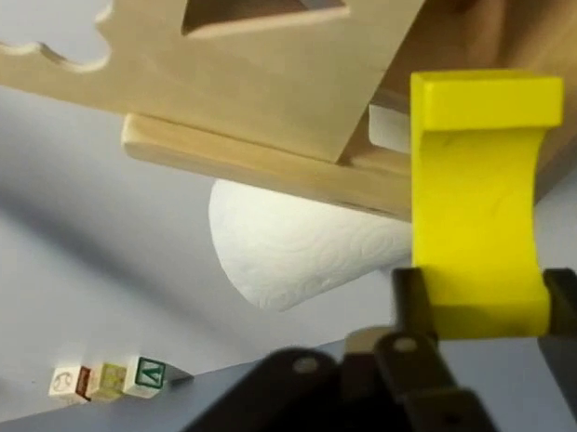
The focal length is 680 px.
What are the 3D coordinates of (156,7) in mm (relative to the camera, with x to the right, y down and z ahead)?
(-35, -57, 192)

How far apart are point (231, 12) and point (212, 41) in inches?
0.43

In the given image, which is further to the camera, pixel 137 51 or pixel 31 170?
pixel 31 170

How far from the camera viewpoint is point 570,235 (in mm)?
494

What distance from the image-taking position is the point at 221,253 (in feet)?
1.315

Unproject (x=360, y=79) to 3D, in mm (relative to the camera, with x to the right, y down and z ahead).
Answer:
(22, -41, 206)

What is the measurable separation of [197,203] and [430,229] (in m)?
0.341

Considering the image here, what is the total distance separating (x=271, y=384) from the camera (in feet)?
0.374

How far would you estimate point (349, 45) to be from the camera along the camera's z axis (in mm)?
196

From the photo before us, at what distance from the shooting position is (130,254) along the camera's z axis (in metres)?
0.549

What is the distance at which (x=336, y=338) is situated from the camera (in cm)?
65.1

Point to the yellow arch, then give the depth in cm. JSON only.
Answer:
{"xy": [477, 208], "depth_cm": 16.2}

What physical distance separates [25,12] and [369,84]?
176 mm

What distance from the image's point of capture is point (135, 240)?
533 millimetres

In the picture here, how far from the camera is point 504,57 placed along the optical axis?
10.27 inches

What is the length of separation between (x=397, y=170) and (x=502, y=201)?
0.283 ft

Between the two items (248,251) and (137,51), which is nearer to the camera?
(137,51)

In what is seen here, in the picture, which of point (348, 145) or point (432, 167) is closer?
point (432, 167)
